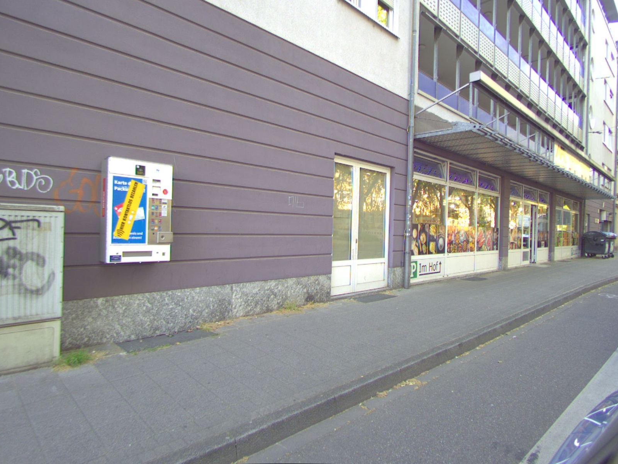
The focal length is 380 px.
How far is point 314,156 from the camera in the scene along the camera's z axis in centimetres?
621

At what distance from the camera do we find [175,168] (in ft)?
14.6

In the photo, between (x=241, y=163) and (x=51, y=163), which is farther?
(x=241, y=163)

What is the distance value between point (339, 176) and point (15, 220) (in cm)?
491

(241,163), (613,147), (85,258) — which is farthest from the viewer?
(613,147)

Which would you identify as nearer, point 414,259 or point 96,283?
point 96,283

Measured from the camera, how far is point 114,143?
13.0 feet

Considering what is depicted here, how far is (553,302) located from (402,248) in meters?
3.06

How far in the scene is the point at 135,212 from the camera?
12.7ft

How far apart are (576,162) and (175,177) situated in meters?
15.0

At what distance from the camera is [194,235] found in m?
4.68

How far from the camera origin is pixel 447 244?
1007 cm

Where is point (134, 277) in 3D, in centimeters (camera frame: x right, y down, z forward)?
(-191, 49, 413)

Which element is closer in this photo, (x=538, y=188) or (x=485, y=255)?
(x=485, y=255)

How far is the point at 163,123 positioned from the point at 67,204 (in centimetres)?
137

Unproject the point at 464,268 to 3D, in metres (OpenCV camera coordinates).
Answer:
(4.26, 0.97, 10.82)

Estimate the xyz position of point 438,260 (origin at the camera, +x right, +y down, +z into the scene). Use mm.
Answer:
(3201, 687, 9700)

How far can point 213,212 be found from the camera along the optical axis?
4842 mm

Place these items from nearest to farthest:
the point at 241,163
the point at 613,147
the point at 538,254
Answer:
the point at 241,163, the point at 538,254, the point at 613,147

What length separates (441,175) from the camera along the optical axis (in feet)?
32.0

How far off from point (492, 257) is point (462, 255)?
225 cm

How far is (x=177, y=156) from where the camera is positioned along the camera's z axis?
14.7ft

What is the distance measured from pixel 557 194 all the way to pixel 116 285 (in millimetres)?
18841
